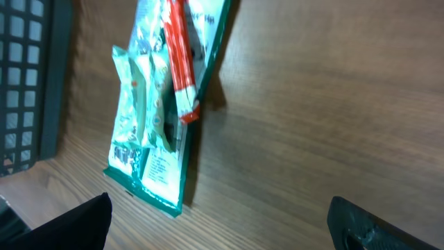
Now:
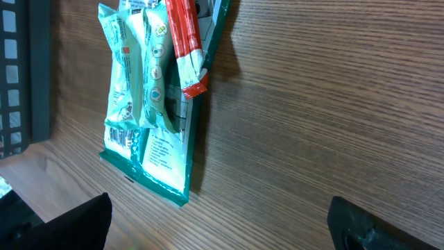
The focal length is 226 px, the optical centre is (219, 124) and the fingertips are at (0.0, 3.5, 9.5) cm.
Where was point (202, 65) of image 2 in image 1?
[195, 97]
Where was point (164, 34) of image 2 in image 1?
[165, 72]
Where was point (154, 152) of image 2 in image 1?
[153, 169]
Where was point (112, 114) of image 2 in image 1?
[119, 136]
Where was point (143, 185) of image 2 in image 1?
[142, 199]
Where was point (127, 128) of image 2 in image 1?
[131, 148]
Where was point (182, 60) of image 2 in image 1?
[179, 93]
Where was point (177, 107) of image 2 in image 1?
[174, 131]
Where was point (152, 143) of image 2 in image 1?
[152, 161]
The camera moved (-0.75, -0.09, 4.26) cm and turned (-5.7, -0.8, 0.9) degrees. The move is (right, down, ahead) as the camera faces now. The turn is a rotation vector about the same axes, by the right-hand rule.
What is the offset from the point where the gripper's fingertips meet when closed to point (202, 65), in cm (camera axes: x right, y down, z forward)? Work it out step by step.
Match in image 1: (195, 97)
Lens distortion: small
Corrected for the turn = (195, 97) rotated by (5.7, 0.8, -0.9) degrees = (197, 74)
Parallax in y = 74 - 65 = 9 px, too small to triangulate
Depth by eye ≈ 17.8 cm
Right of the camera = (x - centre x) · depth / focal length = (202 - 219) · 17.8 / 226 = -1.3 cm
Down from the camera = (y - centre y) · depth / focal length = (65 - 124) · 17.8 / 226 = -4.6 cm
From the fingertips = (right, down, depth) - fingertips = (-1.3, -4.6, 17.8) - (0.0, 3.5, 9.5) = (-1.3, -8.1, 8.3) cm
Between the fingers? no
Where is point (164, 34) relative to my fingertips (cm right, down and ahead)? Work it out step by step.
Match in image 1: (165, 72)
Lens distortion: small
Corrected for the turn = (165, 72) rotated by (5.7, 0.8, -0.9) degrees = (166, 49)
Parallax in y = 49 - 34 = 15 px
Pixels from centre = 49 - 124 = -75 px
Depth = (focal length · move down - pixels from centre · move ahead) / parallax = (226 · (-0.09) - (-75) · 4.26) / 15 = (-20.34 - (-319.5)) / 15 = 299.16 / 15 = 19.9 cm
Right of the camera ≈ -5.0 cm
Down from the camera ≈ -8.1 cm
From the fingertips = (right, down, depth) - fingertips = (-5.0, -8.1, 19.9) - (0.0, 3.5, 9.5) = (-5.0, -11.6, 10.4) cm
Between the fingers? no
